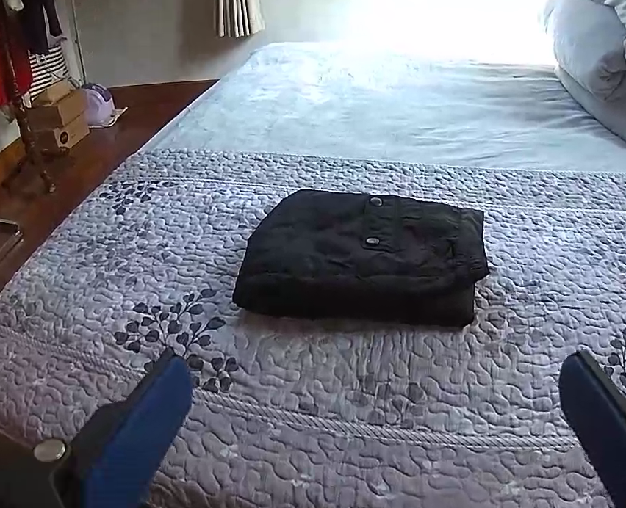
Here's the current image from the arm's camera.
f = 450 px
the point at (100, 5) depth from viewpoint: 223cm
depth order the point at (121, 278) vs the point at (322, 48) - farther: the point at (322, 48)
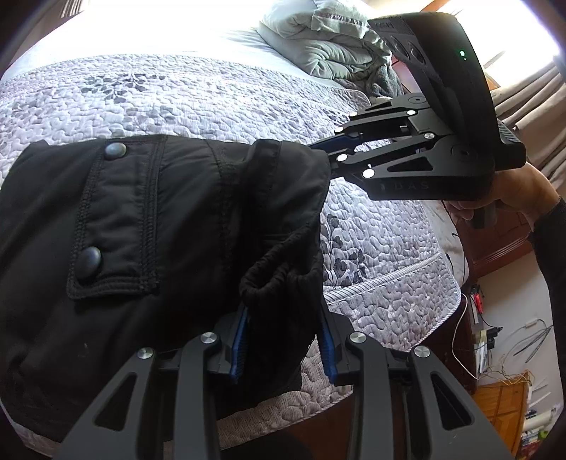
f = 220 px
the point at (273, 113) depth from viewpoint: 39cm
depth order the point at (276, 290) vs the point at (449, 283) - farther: the point at (449, 283)
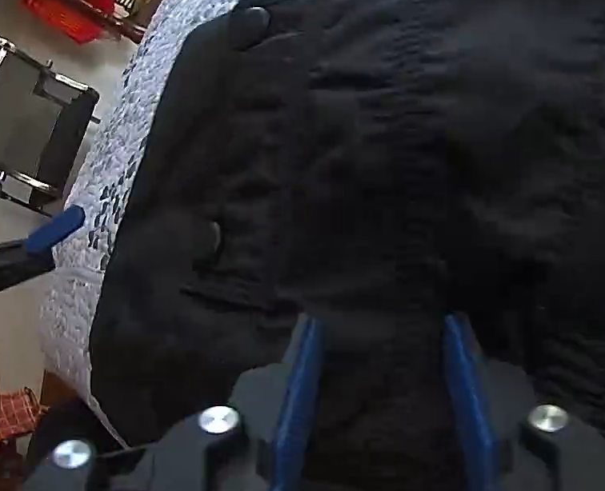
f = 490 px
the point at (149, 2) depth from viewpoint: 222cm
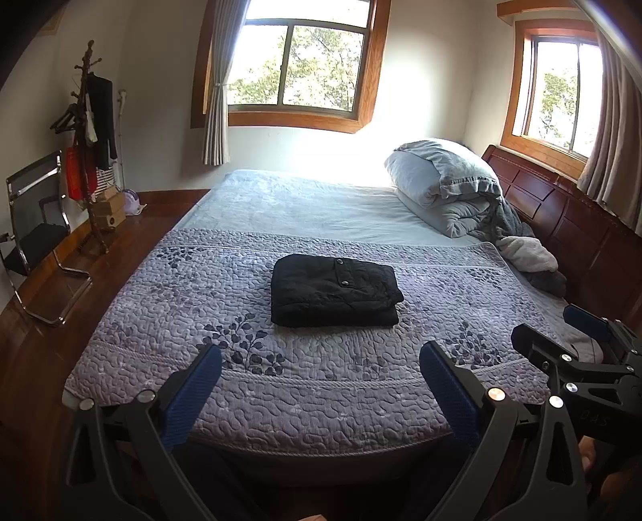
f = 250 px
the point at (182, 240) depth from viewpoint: 83cm
